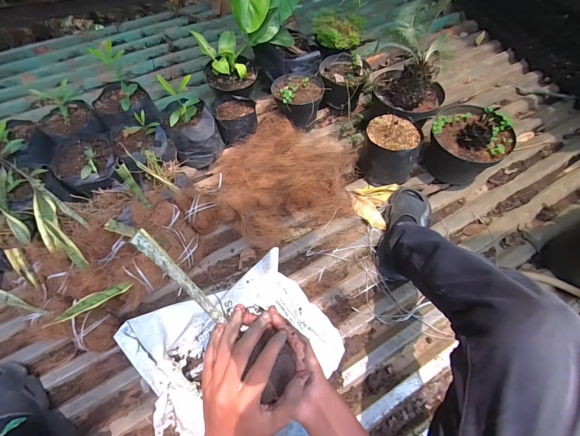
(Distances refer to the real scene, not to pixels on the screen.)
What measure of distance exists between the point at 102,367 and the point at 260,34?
0.97 m

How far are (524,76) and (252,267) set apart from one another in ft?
4.54

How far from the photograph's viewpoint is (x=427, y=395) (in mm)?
641

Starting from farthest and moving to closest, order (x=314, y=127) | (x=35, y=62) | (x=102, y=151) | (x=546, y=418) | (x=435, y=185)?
(x=35, y=62)
(x=314, y=127)
(x=435, y=185)
(x=102, y=151)
(x=546, y=418)

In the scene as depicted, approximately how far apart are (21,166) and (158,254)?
0.73m

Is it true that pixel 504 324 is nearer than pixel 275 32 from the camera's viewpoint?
Yes

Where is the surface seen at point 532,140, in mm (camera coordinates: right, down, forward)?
(886, -285, 1067)

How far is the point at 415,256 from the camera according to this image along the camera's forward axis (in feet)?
1.92

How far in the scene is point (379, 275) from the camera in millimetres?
758

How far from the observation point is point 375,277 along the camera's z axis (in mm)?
758

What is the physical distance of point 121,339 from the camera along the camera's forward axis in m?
0.64

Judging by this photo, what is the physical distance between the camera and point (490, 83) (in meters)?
1.14

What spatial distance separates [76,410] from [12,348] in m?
0.22

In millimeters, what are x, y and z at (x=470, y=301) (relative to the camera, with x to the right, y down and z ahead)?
(247, 114, 399)

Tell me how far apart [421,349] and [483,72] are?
1118mm

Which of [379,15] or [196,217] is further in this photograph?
[379,15]

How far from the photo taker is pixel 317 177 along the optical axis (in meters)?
0.84

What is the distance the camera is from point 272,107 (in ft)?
3.49

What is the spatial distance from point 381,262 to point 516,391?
1.482ft

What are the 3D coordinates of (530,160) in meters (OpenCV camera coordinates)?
(0.812, -0.195, 0.985)

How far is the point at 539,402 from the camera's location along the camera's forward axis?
29.3 cm

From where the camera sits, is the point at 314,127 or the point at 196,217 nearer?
the point at 196,217

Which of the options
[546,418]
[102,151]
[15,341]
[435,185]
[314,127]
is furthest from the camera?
[314,127]
